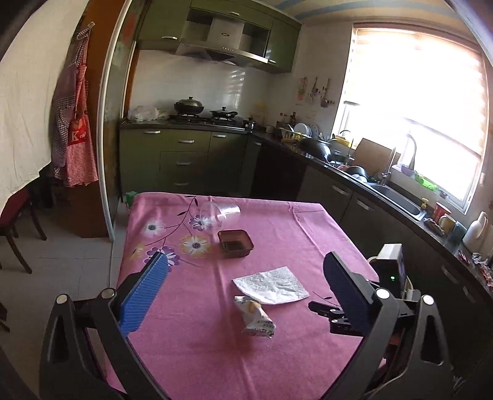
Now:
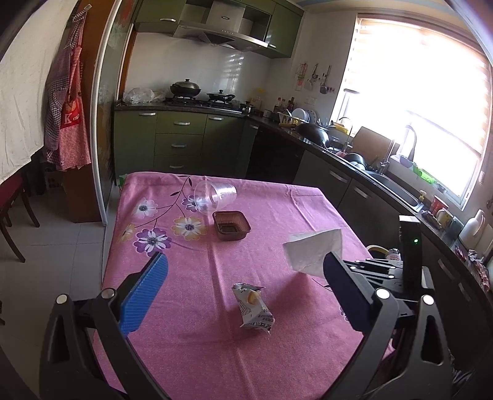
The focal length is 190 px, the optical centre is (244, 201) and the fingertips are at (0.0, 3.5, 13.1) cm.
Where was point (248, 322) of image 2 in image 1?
[248, 327]
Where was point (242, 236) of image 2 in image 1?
[246, 253]
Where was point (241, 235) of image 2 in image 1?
[245, 252]
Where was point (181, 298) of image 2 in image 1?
[188, 311]
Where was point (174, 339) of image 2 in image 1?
[180, 348]
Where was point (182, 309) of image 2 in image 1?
[189, 321]
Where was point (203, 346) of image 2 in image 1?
[208, 355]
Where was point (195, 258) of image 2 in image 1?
[202, 274]
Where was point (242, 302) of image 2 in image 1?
[243, 312]
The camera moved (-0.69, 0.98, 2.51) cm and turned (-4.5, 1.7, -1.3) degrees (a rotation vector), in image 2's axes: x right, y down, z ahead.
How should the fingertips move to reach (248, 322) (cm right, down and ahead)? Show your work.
In image 1: (248, 327)
Lens distortion: too large to triangulate
Estimated depth ~ 21.4 cm
Right of the camera ~ 0.4 cm
Down from the camera ~ 15.8 cm
Offset = (right, down, depth) - fingertips = (0.4, 15.8, 21.4) - (0.0, 3.5, 13.1) = (0.4, 12.3, 8.3) cm
Between the fingers? no
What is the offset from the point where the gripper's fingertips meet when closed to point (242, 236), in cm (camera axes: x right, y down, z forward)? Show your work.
In image 1: (246, 253)
Lens distortion: small
With the camera's turn undone = (246, 253) rotated by (4.5, -1.7, 1.3) degrees = (239, 237)
Shift in x = 239 - 242 = -3 px, too small to triangulate
Estimated depth ~ 37.9 cm
Right of the camera = (x - centre x) * depth / focal length = (242 - 244) * 37.9 / 190 = -0.4 cm
Down from the camera = (y - centre y) * depth / focal length = (236 - 201) * 37.9 / 190 = 7.0 cm
Offset = (right, down, depth) - fingertips = (-0.4, 7.0, 37.9) - (0.0, 3.5, 13.1) = (-0.4, 3.5, 24.8) cm
Between the fingers? no
